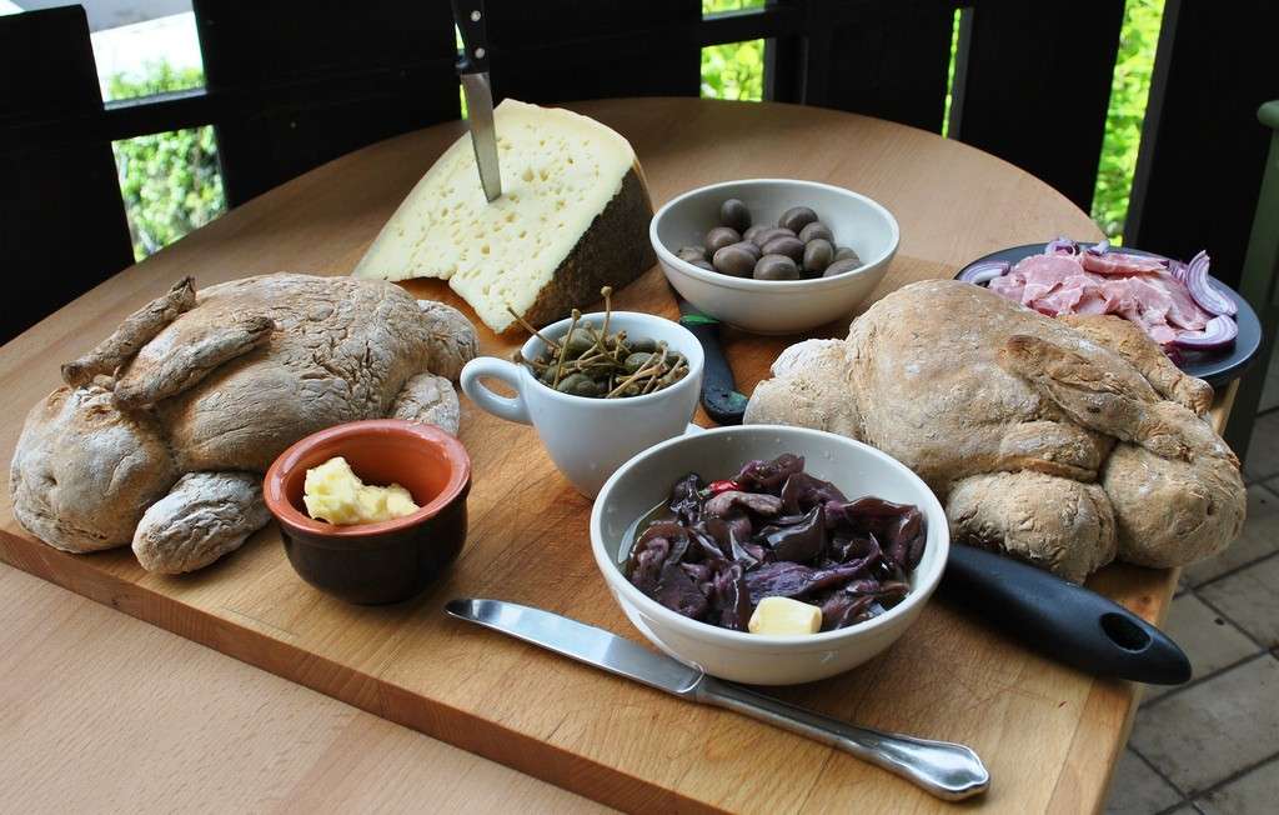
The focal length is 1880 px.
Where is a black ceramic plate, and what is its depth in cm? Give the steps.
Pixel: (1195, 359)
Endpoints: (992, 254), (1253, 356)
Size in pixels = √((1253 − 992)² + (356 − 254)²) = 280 px
Actual size ≈ 13.7 cm
Distance = focal length × actual size / size in pixels = 1880 × 13.7 / 280 = 92.0 cm
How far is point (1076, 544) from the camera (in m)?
0.787
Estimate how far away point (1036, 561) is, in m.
0.788
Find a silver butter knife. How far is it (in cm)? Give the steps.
Pixel: (701, 688)
Endpoints: (447, 603), (989, 783)
Size in pixels = √((989 − 447)² + (783 − 603)²) = 571 px
Actual size ≈ 22.8 cm
Distance = focal length × actual size / size in pixels = 1880 × 22.8 / 571 = 75.1 cm
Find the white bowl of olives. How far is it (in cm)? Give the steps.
Pixel: (775, 253)
Endpoints: (653, 248), (894, 253)
Size in pixels = √((894 − 653)² + (253 − 248)²) = 241 px
Actual size ≈ 12.9 cm
Distance = focal length × actual size / size in pixels = 1880 × 12.9 / 241 = 100.6 cm
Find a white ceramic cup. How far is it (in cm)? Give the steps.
Pixel: (590, 419)
Endpoints: (472, 400), (700, 393)
Size in pixels = √((700 − 472)² + (400 − 393)²) = 228 px
Actual size ≈ 10.3 cm
Distance = focal length × actual size / size in pixels = 1880 × 10.3 / 228 = 84.9 cm
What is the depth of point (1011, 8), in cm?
139.8
